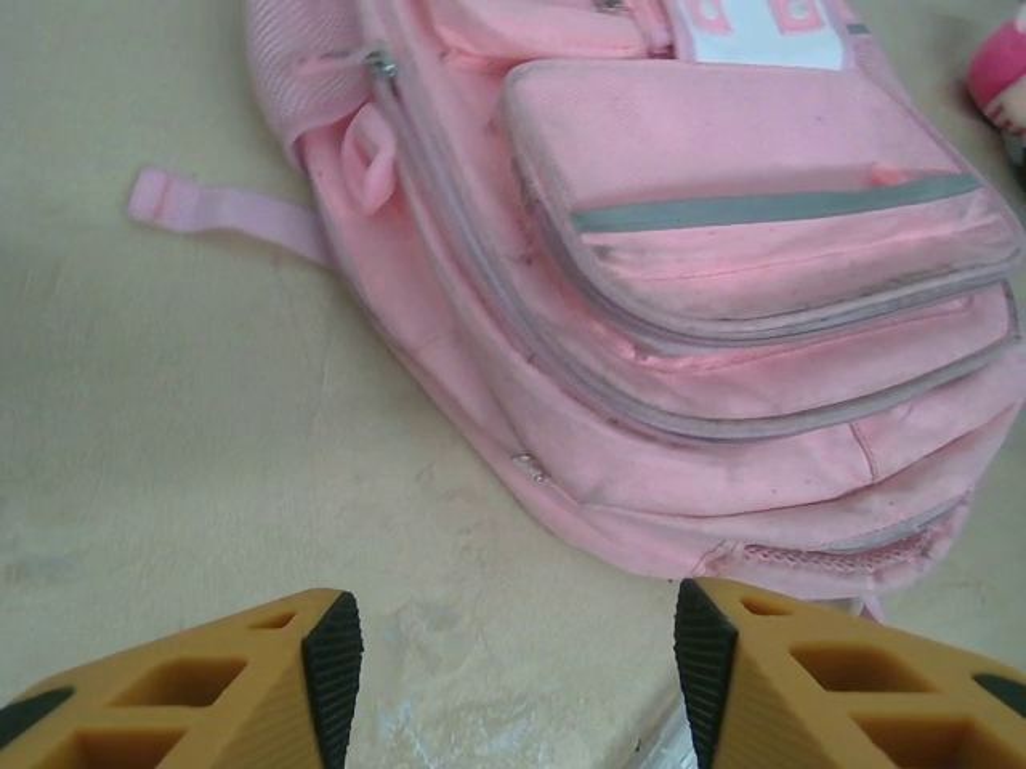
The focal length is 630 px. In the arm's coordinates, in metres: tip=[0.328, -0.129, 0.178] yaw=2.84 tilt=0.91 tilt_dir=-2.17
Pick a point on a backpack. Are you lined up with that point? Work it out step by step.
Backpack: pixel (667, 241)
Spot straight below the gripper: (369, 635)
Offset right in the picture: about 0.073 m
Offset up in the picture: about 0.121 m
Picture right, in the arm's axes = (cos(yaw), sin(yaw)) = (cos(2.84), sin(2.84)) = (-0.955, 0.297)
Picture up, in the arm's axes = (-sin(yaw), cos(yaw)) = (-0.297, -0.955)
Move = offset right * picture right + offset up * picture up = 0.073 * (-0.955, 0.297) + 0.121 * (-0.297, -0.955) = (-0.106, -0.094) m
Goal = tip + move = (0.328, -0.129) + (-0.106, -0.094) = (0.222, -0.223) m
Length of the move = sqrt((-0.106)^2 + (-0.094)^2) = 0.142 m
Lined up (within 0.02 m)? 0.142 >= 0.02, so no
